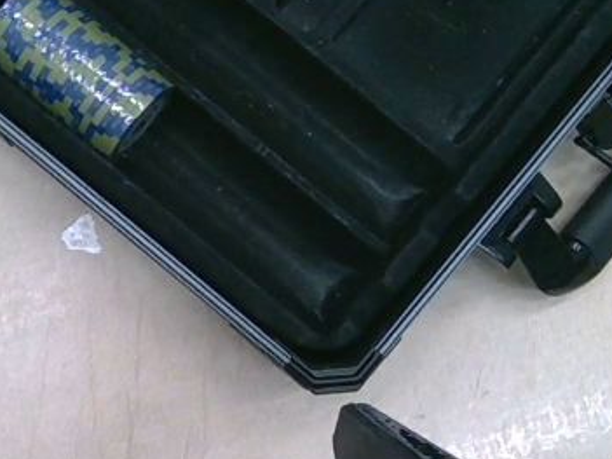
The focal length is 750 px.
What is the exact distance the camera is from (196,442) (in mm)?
319

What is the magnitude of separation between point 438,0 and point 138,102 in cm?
14.2

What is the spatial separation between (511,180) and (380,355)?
8.1 centimetres

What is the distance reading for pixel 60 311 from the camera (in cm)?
31.2

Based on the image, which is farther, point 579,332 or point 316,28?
point 579,332

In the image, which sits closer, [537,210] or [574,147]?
[537,210]

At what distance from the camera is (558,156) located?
0.350 metres

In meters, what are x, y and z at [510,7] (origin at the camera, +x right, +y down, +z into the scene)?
(0.083, -0.092, 0.347)

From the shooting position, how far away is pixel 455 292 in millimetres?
345

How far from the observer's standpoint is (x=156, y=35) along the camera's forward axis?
0.313 meters

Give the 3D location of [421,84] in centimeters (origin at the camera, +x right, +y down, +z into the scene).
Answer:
(4.6, -6.0, 33.7)

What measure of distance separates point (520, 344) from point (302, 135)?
133 mm

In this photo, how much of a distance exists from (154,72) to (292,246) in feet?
0.296

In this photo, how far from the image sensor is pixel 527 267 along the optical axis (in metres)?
0.322

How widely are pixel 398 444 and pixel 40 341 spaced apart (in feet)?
0.766

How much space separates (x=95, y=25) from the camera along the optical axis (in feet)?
0.933

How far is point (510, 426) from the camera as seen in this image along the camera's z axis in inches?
13.59

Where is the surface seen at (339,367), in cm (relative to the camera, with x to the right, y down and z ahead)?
(1.1, 5.1, 28.3)

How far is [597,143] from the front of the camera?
0.336 meters

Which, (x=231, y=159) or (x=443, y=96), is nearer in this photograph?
(x=231, y=159)
